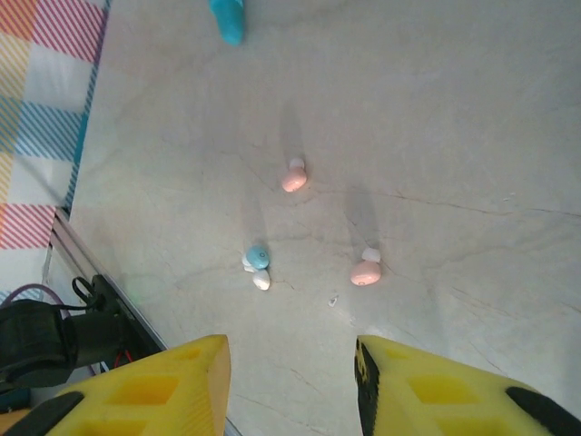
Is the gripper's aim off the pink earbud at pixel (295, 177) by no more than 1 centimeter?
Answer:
no
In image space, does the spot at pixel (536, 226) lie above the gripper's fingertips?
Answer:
yes
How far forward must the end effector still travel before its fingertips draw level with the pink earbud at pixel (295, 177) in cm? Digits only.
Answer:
19.8
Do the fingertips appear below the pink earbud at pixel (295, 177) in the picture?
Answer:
yes
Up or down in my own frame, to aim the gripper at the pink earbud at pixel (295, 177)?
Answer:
down
